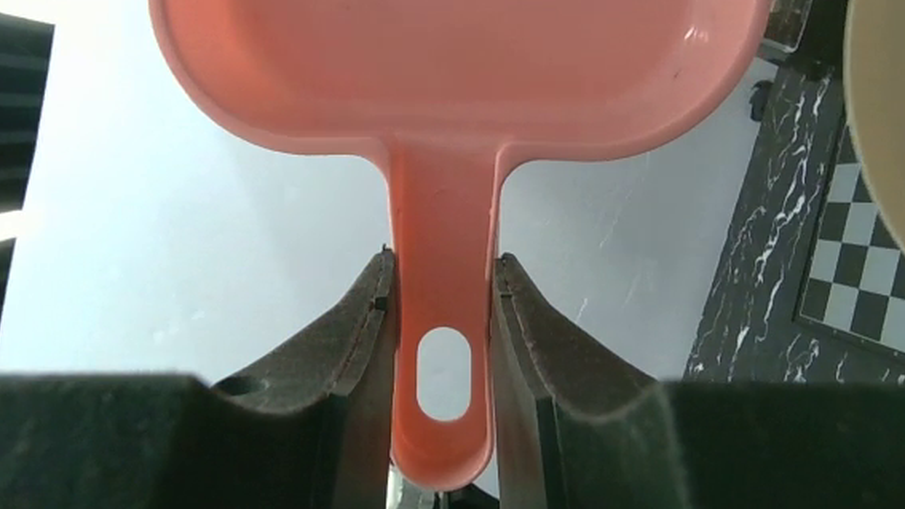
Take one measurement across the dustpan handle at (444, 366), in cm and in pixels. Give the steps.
Actual span ~ 7.9 cm
Endpoints: (444, 149), (444, 489)
Span in pixels = 489 - 149 = 340 px
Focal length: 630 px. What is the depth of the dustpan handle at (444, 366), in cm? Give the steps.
Depth = focal length * actual span / span in pixels = 630 * 7.9 / 340 = 14.6 cm
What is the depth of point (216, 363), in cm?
90.4
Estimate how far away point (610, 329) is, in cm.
87.4
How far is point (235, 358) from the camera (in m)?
0.90
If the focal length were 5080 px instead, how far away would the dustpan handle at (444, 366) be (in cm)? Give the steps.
Depth = focal length * actual span / span in pixels = 5080 * 7.9 / 340 = 118.0 cm
